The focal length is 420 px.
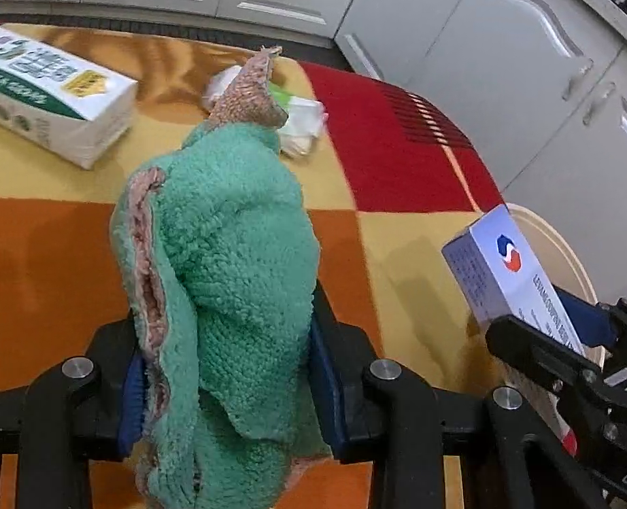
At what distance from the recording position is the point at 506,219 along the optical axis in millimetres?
184

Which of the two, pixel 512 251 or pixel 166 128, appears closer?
pixel 512 251

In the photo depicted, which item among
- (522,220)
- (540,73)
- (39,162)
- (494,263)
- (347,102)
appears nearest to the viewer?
(494,263)

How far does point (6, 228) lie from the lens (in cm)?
16.5

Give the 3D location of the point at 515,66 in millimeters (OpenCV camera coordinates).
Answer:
(487, -402, 817)

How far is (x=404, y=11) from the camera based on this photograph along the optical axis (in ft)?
3.61

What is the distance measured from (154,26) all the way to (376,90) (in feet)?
3.64

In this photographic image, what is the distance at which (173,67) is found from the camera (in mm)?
277

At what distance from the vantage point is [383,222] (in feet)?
0.91

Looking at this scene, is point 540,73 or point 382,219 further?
point 540,73

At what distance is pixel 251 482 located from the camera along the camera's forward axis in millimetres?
93

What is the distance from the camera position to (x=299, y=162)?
275mm

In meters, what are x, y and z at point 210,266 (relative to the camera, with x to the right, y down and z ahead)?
(-0.023, 0.003, 0.091)

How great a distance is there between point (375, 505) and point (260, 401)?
4.3cm

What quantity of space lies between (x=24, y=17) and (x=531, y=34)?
1427 millimetres

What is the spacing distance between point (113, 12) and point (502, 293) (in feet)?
4.53

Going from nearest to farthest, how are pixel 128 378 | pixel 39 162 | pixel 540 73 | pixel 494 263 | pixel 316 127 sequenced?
pixel 128 378 → pixel 494 263 → pixel 39 162 → pixel 316 127 → pixel 540 73

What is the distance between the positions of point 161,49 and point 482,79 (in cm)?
86.7

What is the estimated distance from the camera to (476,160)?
390 millimetres

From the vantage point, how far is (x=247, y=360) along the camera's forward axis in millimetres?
95

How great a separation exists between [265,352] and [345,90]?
0.31 meters

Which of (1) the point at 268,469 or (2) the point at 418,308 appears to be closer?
(1) the point at 268,469

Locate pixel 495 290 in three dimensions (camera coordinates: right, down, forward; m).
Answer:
(0.075, 0.017, 0.161)
